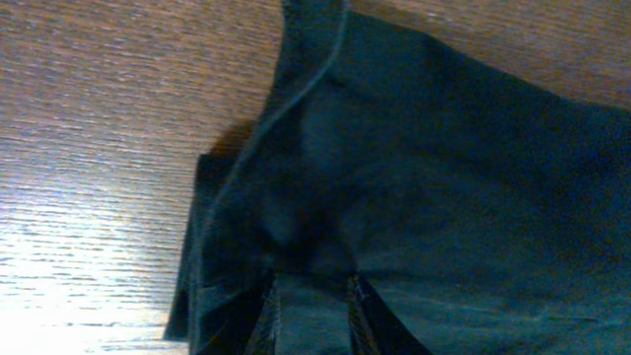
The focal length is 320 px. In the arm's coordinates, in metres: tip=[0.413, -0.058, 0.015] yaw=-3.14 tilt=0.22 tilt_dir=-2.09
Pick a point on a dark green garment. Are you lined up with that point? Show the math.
Dark green garment: pixel (428, 180)
Where the gripper would land: (307, 257)
Offset right in the picture ≈ 0.042 m
Offset up in the picture ≈ 0.028 m
Picture right, in the arm's axes = (cos(yaw), sin(yaw)) = (cos(-3.14), sin(-3.14)) = (-1.000, -0.002)
Picture up, in the arm's axes = (-sin(yaw), cos(yaw)) = (0.002, -1.000)
Move = offset right × picture right + offset up × picture up = 0.042 × (-1.000, -0.002) + 0.028 × (0.002, -1.000) = (-0.042, -0.028) m
New position = tip + move = (0.413, -0.058) + (-0.042, -0.028) = (0.371, -0.086) m
Distance to move = √((-0.042)² + (-0.028)²) = 0.050 m
Lined up (within 0.02 m)? 0.050 ≥ 0.02, so no
